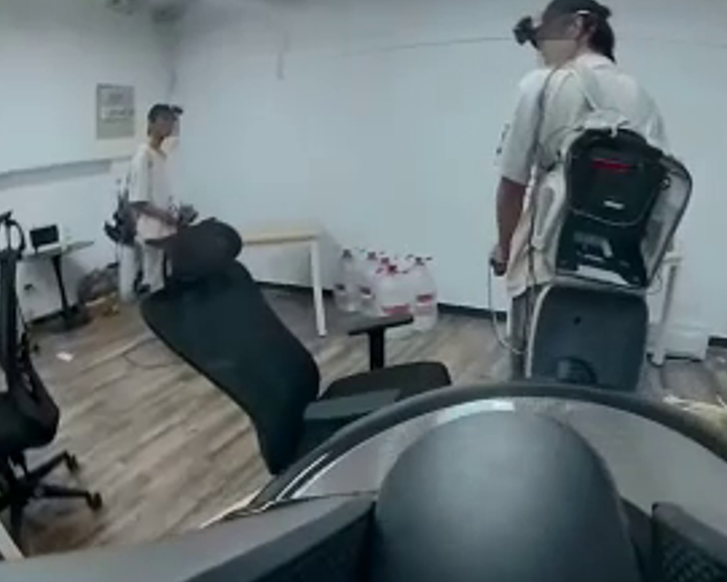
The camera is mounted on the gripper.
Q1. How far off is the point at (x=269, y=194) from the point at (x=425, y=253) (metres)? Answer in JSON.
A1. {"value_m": 1.78}

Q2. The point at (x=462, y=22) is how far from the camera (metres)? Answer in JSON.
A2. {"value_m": 2.71}

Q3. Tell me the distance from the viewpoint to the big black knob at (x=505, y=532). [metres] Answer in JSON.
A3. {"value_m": 0.07}

